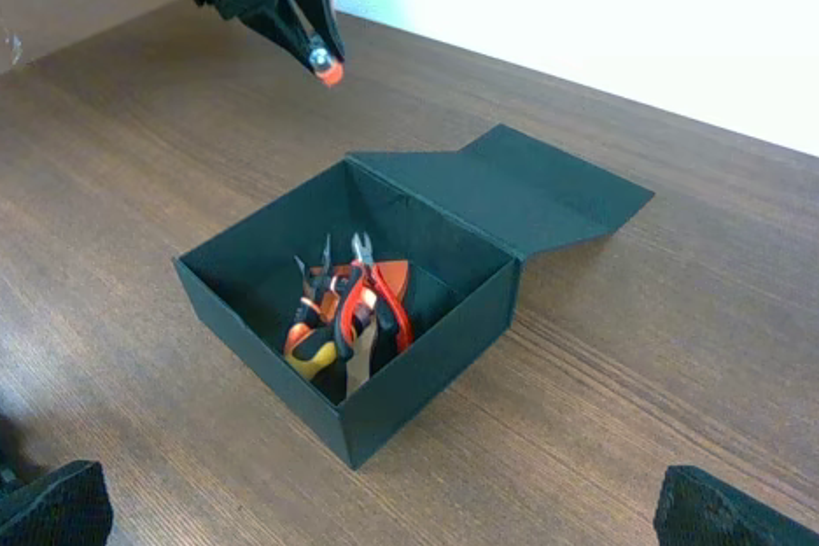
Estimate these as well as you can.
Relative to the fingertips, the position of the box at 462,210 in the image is higher.
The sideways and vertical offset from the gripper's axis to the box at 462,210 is 6 centimeters right and 7 centimeters down.
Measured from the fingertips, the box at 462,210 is 39 centimeters away.
